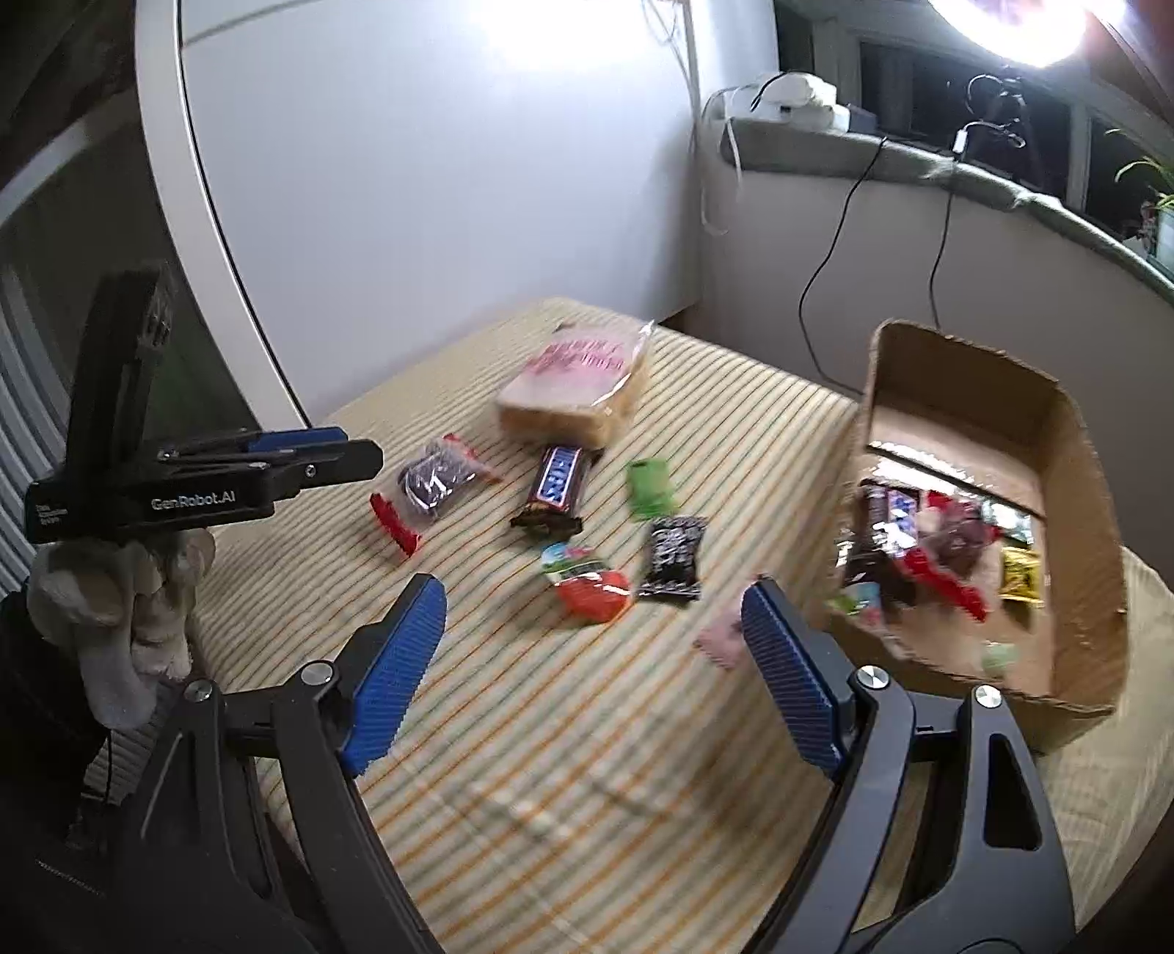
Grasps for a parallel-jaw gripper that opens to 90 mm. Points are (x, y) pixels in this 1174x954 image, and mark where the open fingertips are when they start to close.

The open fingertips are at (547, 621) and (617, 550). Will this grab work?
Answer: Yes

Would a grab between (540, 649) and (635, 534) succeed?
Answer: Yes

